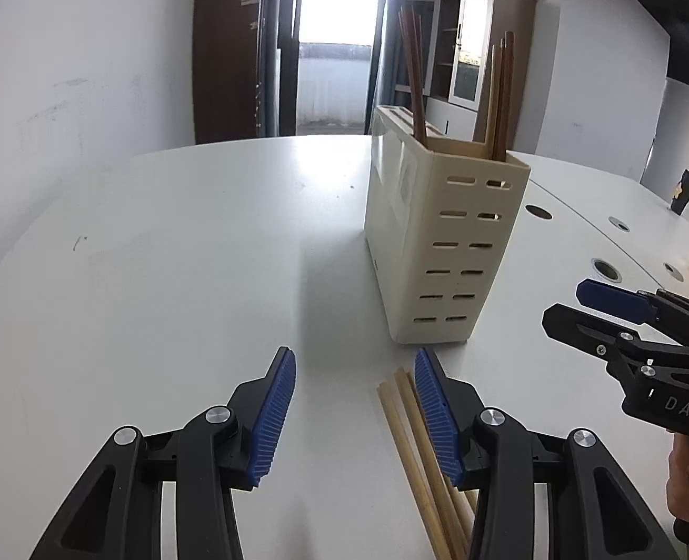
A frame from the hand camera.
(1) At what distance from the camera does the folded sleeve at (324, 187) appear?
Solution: can't see any folded sleeve
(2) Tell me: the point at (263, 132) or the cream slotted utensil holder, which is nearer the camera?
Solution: the cream slotted utensil holder
